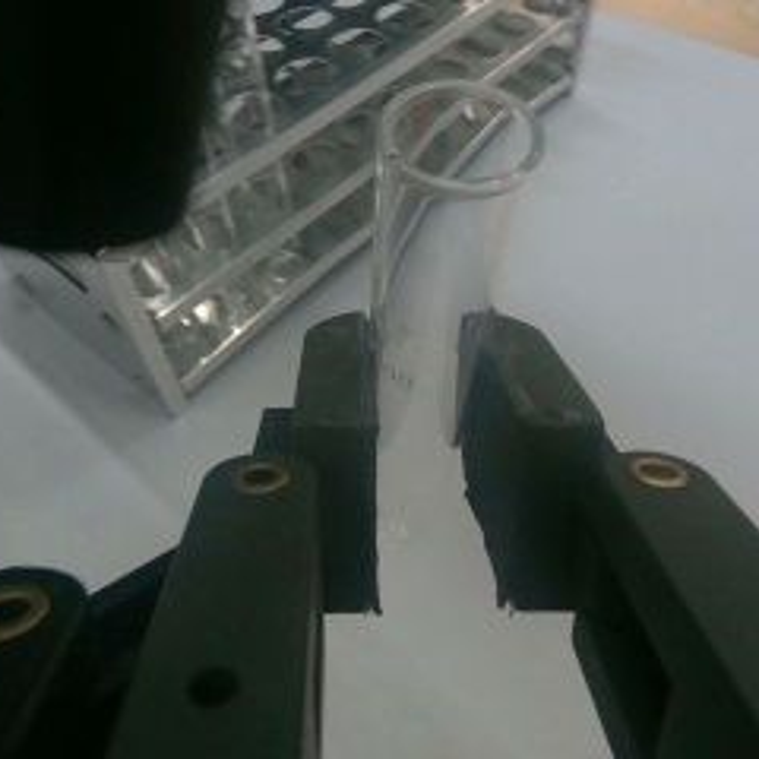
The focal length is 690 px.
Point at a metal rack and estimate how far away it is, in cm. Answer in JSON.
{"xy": [166, 302], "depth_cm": 19.6}
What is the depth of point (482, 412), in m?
0.092
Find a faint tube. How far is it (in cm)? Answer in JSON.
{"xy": [460, 140], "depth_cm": 8.2}
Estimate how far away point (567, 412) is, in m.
0.079
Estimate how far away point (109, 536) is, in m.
0.200
